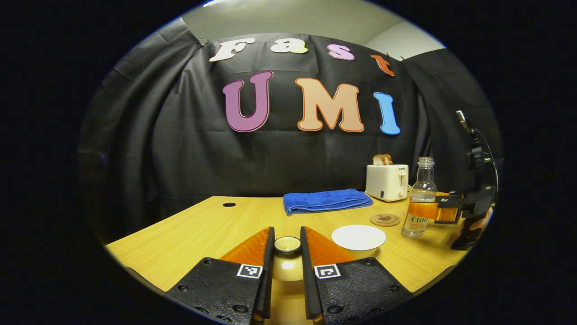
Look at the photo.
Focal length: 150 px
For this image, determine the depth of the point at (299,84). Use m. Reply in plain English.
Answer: From where the picture was taken, the point at (299,84) is about 0.583 m away.
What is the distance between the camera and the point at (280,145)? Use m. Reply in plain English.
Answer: Looking through the camera, the point at (280,145) is about 0.628 m away.
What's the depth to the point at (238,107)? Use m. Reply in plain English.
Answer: The z-distance from the camera to the point at (238,107) is 0.594 m.
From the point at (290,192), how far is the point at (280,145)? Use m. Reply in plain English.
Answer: The estimated distance from the point at (280,145) to the point at (290,192) is 0.249 m.
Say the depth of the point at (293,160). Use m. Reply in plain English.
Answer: The picture puts the point at (293,160) at a depth of 0.639 m.
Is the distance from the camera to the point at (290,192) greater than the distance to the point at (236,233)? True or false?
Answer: true
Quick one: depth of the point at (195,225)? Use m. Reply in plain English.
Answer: The camera sees the point at (195,225) at a depth of 0.304 m.
